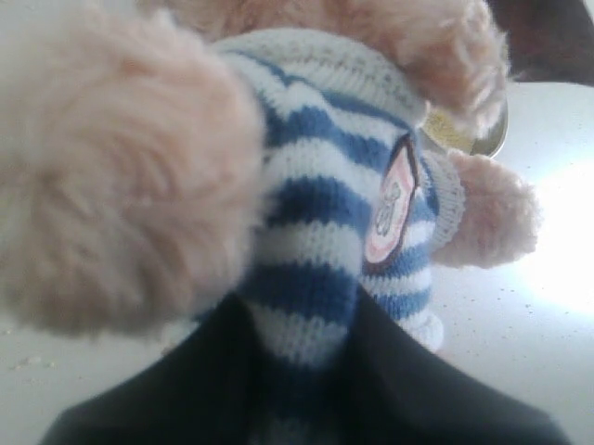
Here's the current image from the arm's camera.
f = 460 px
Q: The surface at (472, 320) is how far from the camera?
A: roughly 389 millimetres
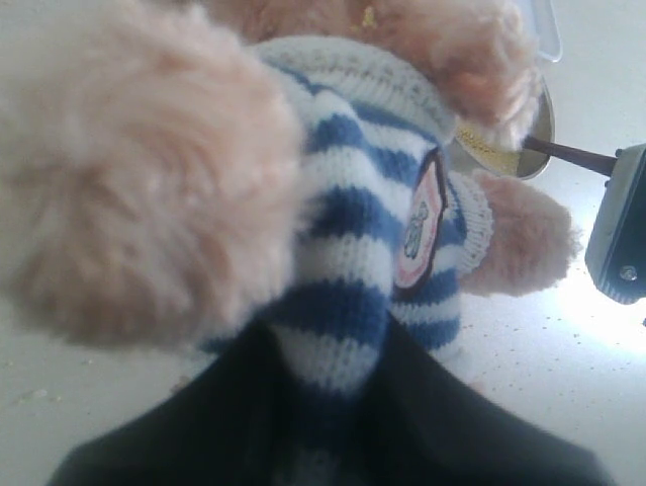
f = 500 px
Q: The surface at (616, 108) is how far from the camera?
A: roughly 603 millimetres
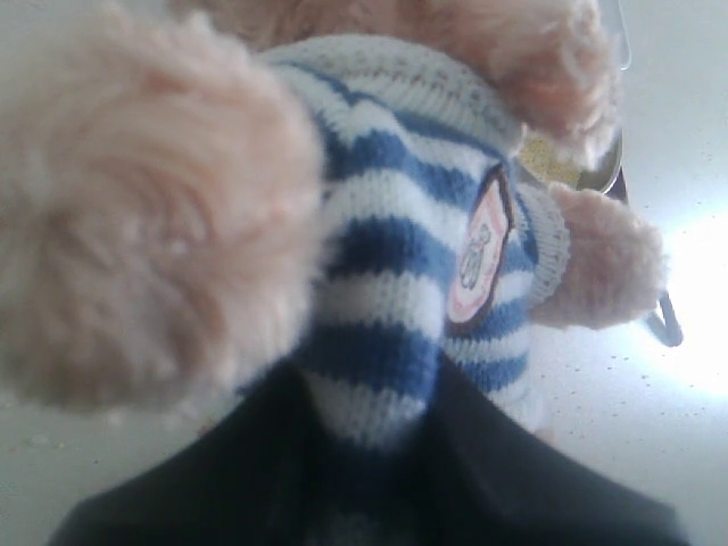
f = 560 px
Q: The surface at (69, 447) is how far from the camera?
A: roughly 212 millimetres
